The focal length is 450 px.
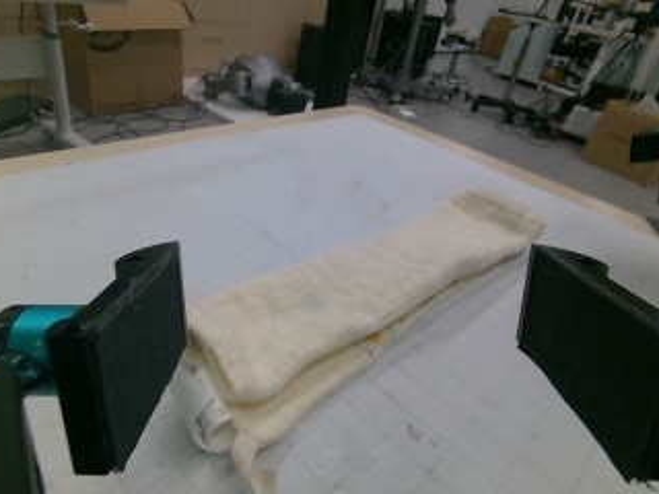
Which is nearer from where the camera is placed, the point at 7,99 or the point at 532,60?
the point at 7,99

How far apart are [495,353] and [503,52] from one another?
4.18 metres

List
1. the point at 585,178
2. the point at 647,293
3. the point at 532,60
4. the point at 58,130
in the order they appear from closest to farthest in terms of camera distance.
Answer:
the point at 647,293
the point at 58,130
the point at 585,178
the point at 532,60

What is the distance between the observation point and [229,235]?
0.32 meters

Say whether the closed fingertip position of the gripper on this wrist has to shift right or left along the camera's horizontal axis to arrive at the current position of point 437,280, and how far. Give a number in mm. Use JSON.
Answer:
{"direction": "right", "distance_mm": 61}

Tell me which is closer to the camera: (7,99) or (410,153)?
(410,153)

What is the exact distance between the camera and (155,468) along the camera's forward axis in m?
0.17

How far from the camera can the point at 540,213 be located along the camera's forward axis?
1.495 feet

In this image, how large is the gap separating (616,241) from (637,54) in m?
3.42

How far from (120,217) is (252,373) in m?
0.18

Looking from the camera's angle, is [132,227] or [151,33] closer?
[132,227]

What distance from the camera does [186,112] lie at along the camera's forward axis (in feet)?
7.93

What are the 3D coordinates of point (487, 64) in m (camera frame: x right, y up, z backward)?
(1.492, 1.734, -4.307)

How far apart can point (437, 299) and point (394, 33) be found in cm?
401.7

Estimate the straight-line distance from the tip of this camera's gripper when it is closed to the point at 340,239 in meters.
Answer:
0.23

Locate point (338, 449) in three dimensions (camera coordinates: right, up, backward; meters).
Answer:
(0.004, -0.090, -0.197)

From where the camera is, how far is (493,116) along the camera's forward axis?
3560mm

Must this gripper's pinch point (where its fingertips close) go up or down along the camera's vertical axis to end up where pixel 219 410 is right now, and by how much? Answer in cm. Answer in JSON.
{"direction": "down", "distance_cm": 6.1}

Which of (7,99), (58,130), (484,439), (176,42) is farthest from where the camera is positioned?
(176,42)

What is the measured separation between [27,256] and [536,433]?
0.30m

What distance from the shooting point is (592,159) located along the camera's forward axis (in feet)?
9.37

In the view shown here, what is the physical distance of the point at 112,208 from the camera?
324 mm

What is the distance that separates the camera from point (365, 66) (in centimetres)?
393.2

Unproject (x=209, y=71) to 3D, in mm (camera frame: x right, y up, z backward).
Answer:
(-796, 1160, -2905)

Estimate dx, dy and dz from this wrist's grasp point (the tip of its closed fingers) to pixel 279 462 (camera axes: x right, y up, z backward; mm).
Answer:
(-26, -83, -73)

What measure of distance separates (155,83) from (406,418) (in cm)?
248.5

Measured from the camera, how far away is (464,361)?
258 mm
